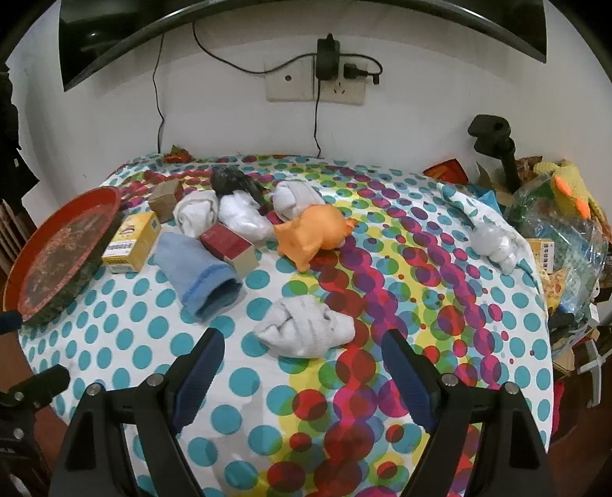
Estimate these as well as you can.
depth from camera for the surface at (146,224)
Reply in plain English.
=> Approximately 0.258 metres.
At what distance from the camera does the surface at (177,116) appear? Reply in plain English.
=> 0.411 metres, roughly.
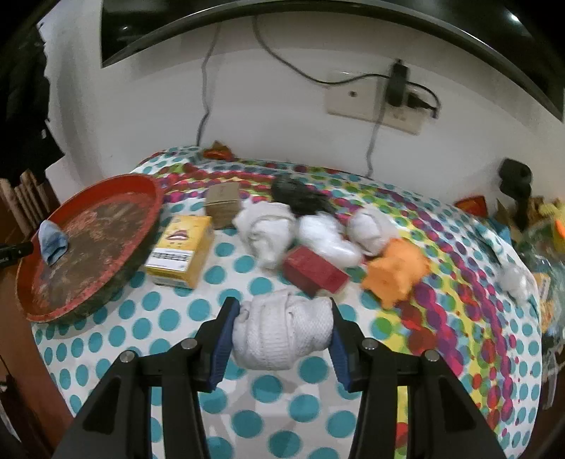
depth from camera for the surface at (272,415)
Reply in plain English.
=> Approximately 0.128 metres.
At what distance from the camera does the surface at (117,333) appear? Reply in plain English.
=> 0.164 metres, roughly.
